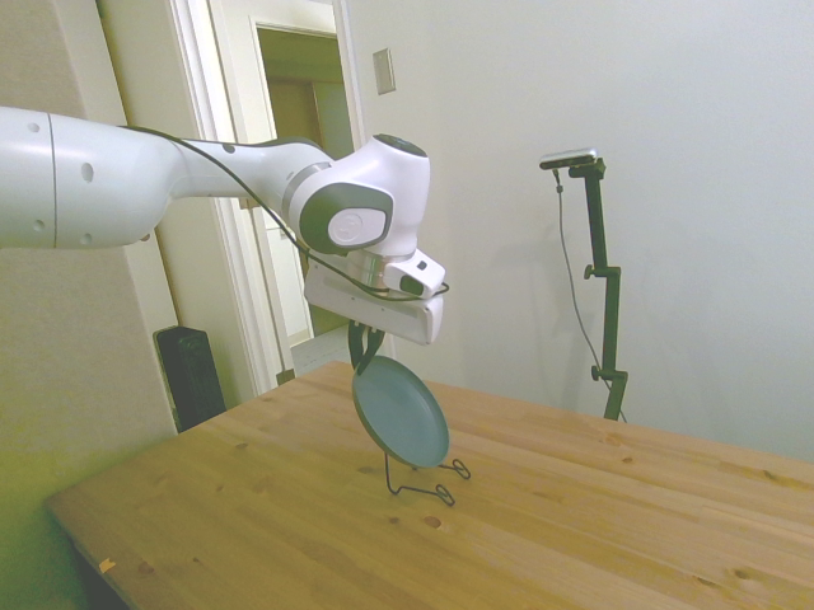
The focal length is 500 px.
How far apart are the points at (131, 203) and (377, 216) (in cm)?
24.0
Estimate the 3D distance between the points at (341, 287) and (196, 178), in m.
0.232
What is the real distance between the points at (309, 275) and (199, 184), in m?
0.197
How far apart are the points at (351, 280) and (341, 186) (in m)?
0.176
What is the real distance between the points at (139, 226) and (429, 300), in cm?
34.0
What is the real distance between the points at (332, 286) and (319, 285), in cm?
2.0
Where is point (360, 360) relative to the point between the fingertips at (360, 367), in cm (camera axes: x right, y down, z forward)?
0.1, -1.3, -0.9
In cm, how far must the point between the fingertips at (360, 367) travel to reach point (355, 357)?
2.7
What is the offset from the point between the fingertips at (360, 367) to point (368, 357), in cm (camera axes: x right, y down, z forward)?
1.4, -1.8, -2.9
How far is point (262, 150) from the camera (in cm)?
58.8
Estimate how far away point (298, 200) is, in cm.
53.5
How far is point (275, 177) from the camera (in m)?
0.578
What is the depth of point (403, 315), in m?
0.675
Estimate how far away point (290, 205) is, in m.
0.546
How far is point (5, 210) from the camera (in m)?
0.366
